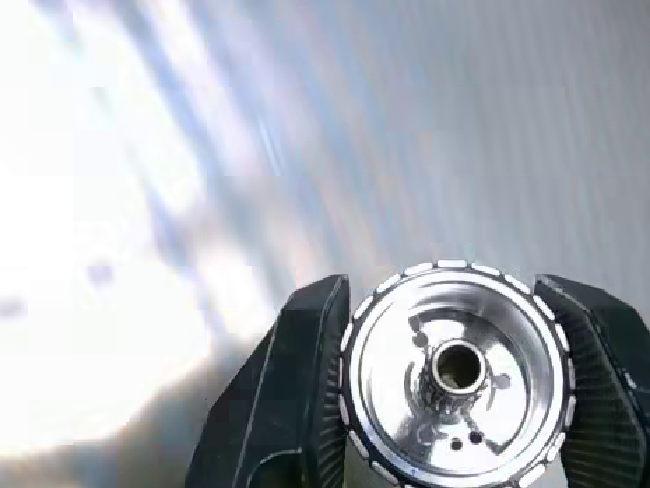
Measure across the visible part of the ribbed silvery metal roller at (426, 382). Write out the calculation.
True size ≈ 3.4 cm
Opposite edges: (341, 382), (573, 382)
Size in pixels = 573 - 341 = 232 px
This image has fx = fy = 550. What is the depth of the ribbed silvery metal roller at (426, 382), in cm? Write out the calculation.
Depth = focal length · true size / size in pixels = 550 · 3.4 / 232 = 8.1 cm
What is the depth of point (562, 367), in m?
0.08
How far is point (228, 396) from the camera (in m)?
0.07
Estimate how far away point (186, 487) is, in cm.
5.9
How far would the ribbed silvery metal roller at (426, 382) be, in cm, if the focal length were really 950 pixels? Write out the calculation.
Depth = focal length · true size / size in pixels = 950 · 3.4 / 232 = 13.9 cm
